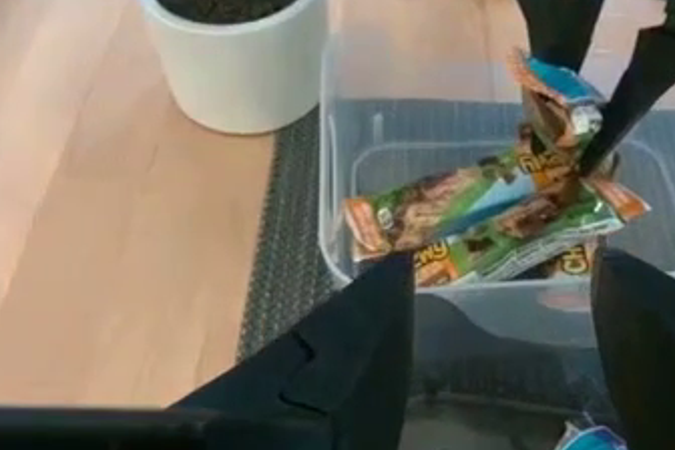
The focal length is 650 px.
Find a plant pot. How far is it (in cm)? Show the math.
Pixel: (242, 69)
Opposite edges: (153, 39), (325, 26)
Apparent size = sqrt((325 - 153)**2 + (39 - 26)**2) = 172 px
Physical size ~ 8.5 cm
Distance from the camera = focal length * physical size / apparent size = 650 * 8.5 / 172 = 32.1 cm
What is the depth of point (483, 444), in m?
0.266
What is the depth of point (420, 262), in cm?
29.7
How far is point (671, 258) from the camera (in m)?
0.326
